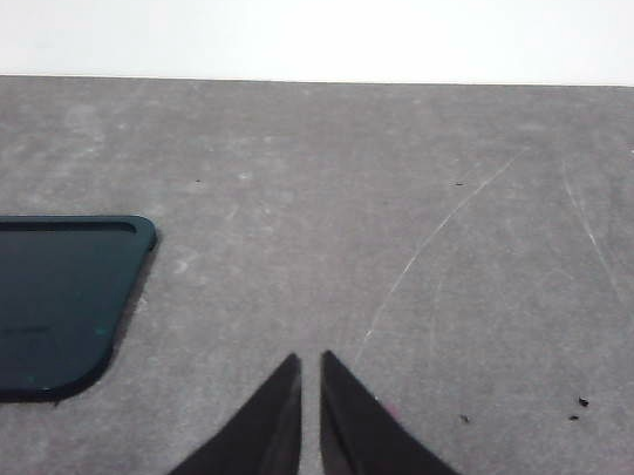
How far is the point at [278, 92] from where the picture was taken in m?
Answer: 0.661
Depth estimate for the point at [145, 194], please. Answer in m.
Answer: 0.431
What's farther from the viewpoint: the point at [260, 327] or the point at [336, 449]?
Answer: point at [260, 327]
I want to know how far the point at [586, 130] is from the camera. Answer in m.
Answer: 0.584
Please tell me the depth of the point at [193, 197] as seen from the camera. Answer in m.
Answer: 0.428
